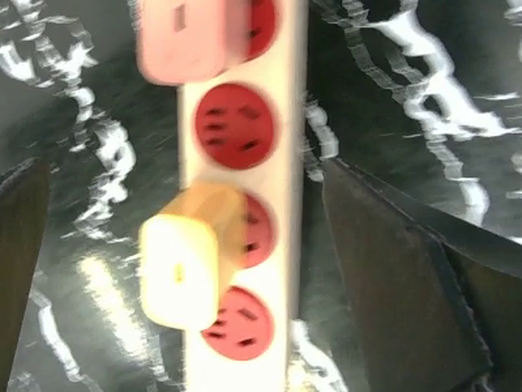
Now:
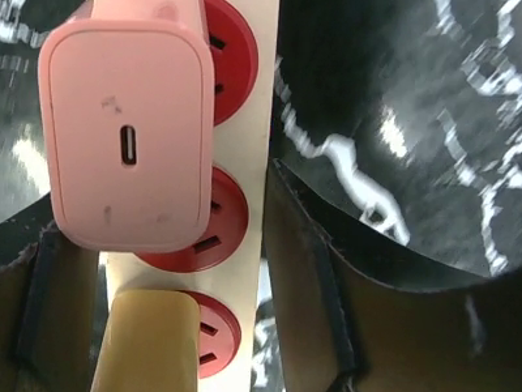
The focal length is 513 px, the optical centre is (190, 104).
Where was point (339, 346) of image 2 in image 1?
on the gripper
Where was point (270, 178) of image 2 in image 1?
on the gripper
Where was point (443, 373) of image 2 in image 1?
on the gripper
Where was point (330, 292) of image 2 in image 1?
on the gripper
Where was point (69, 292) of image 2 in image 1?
on the gripper
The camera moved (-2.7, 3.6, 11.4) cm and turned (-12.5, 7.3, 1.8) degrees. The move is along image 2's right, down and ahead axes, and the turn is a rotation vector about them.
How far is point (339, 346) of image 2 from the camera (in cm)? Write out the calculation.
In image 1: it moves with the camera, so can't triangulate
Depth ~ 7.1 cm
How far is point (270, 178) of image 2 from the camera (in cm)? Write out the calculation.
In image 1: it moves with the camera, so can't triangulate
Depth ~ 13.0 cm
